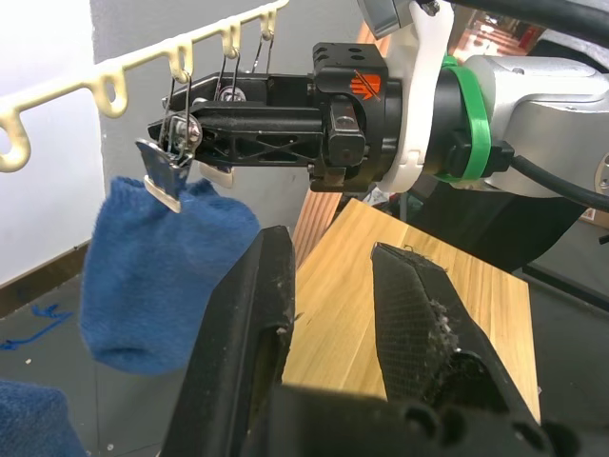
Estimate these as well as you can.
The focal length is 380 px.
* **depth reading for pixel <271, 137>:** 14.6 cm
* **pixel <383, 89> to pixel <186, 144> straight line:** 7.9 cm
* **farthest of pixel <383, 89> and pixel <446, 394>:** pixel <383, 89>
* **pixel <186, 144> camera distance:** 13.5 cm
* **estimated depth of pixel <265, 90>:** 16.6 cm
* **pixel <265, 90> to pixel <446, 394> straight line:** 14.2 cm
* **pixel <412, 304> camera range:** 7.5 cm
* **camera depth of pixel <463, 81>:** 15.7 cm
